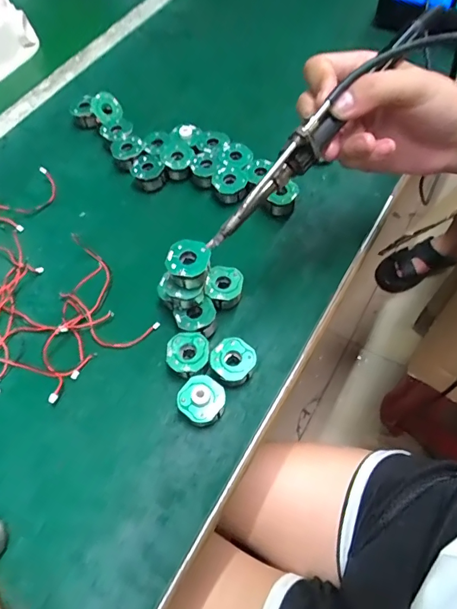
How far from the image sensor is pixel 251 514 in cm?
50.8

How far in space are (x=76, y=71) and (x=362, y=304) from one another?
96.9 cm

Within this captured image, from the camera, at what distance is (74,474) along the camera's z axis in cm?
29.4

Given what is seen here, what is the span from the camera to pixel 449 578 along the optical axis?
31.5 cm

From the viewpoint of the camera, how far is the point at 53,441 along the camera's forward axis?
12.04 inches

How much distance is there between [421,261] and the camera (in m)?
1.212

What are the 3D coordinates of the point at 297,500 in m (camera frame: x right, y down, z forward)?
(0.078, 0.222, 0.491)

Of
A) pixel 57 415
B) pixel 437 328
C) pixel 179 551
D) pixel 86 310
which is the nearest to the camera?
pixel 179 551

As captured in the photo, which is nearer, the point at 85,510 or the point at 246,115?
the point at 85,510

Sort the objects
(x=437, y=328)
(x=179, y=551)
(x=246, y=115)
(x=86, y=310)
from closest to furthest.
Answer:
(x=179, y=551), (x=86, y=310), (x=437, y=328), (x=246, y=115)

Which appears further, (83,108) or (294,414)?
(294,414)

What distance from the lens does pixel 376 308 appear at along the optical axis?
1.257 metres

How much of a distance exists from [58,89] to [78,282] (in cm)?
30.3

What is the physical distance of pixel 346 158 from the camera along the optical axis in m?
0.281

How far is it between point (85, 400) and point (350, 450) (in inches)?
12.86

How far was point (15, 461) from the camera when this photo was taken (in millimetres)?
302

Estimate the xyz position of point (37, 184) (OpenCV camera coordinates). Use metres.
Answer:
(-0.197, -0.124, 0.445)

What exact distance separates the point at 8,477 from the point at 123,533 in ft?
0.297

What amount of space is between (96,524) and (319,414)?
864 millimetres

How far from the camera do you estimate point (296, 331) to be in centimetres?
34.1

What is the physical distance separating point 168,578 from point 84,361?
0.527 ft

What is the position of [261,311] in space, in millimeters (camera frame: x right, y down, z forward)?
(27, 6, 355)

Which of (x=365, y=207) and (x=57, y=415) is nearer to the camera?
(x=57, y=415)
